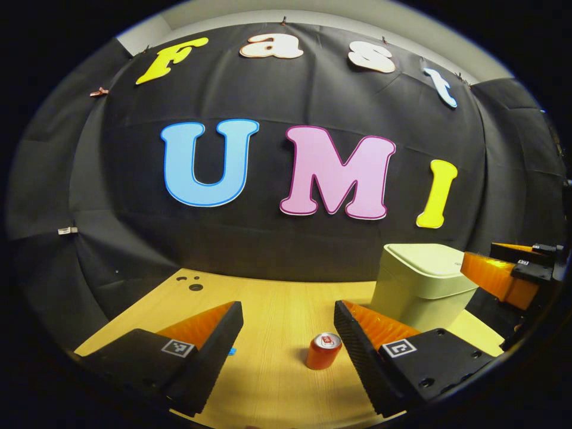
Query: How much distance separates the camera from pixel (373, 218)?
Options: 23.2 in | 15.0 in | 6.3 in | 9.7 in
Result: 23.2 in
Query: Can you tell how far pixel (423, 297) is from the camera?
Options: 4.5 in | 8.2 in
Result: 8.2 in
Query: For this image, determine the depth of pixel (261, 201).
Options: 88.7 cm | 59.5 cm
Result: 59.5 cm
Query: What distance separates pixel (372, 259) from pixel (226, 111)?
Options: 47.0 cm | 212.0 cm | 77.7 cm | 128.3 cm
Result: 77.7 cm
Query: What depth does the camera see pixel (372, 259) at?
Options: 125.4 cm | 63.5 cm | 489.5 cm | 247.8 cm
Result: 63.5 cm
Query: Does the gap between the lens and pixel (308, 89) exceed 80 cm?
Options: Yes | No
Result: No
